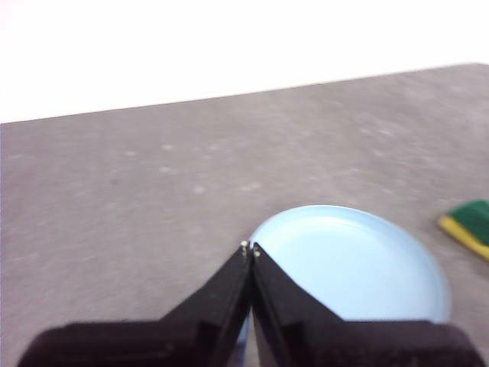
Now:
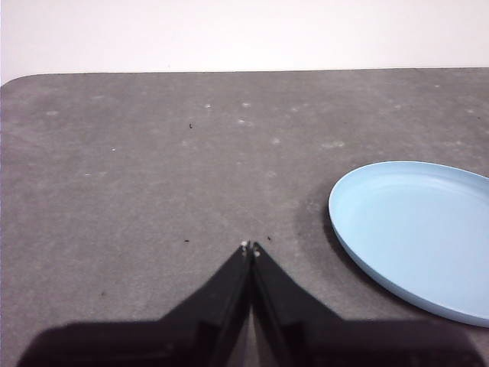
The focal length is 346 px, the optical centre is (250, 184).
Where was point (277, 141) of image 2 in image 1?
[200, 189]
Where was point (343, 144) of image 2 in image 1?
[259, 184]
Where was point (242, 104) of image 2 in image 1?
[164, 147]
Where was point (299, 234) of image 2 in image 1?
hidden
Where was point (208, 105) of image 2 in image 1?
[130, 153]
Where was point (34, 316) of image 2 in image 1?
out of view
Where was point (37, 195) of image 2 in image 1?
out of view
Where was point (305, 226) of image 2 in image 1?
hidden
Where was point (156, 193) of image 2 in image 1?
[88, 272]
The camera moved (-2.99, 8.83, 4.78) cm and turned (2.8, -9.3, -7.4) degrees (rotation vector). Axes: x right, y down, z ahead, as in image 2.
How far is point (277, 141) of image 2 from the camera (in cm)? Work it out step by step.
Match in image 1: (200, 189)
Lens distortion: small
Corrected for the turn = (200, 189) rotated by (-2.8, 9.3, 7.4) degrees = (255, 203)
Parallax in y = 203 − 141 = 62 px
Pixels from centre = 203 − 184 = 19 px
Depth = (focal length × move down − pixels from centre × move ahead) / parallax = (346 × 8.83 − 19 × 4.78) / 62 = (3055.18 − 90.82) / 62 = 2964.36 / 62 = 47.8 cm
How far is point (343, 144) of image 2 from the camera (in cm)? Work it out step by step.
Match in image 1: (259, 184)
Lens distortion: small
Corrected for the turn = (259, 184) rotated by (-2.8, 9.3, 7.4) degrees = (315, 206)
Parallax in y = 206 − 144 = 62 px
Pixels from centre = 206 − 184 = 22 px
Depth = (focal length × move down − pixels from centre × move ahead) / parallax = (346 × 8.83 − 22 × 4.78) / 62 = (3055.18 − 105.16) / 62 = 2950.02 / 62 = 47.6 cm
